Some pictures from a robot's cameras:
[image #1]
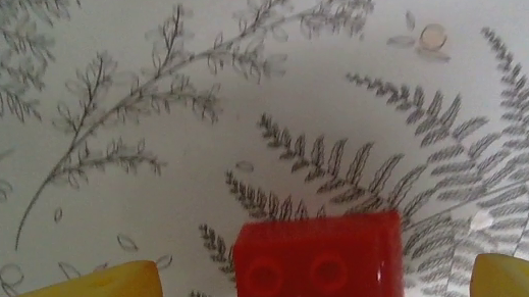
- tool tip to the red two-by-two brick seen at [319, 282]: 0.006 m
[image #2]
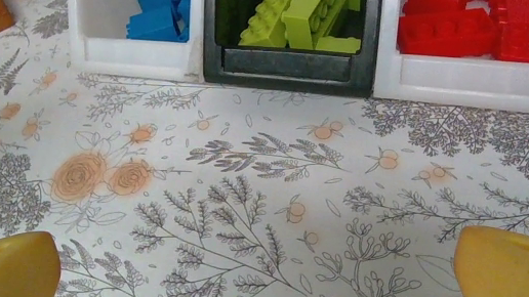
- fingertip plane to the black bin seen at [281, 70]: 0.191 m
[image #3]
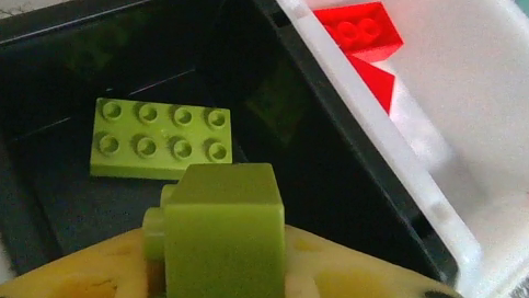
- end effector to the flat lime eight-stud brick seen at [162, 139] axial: 0.094 m
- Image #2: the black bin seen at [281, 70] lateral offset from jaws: 0.021 m to the right
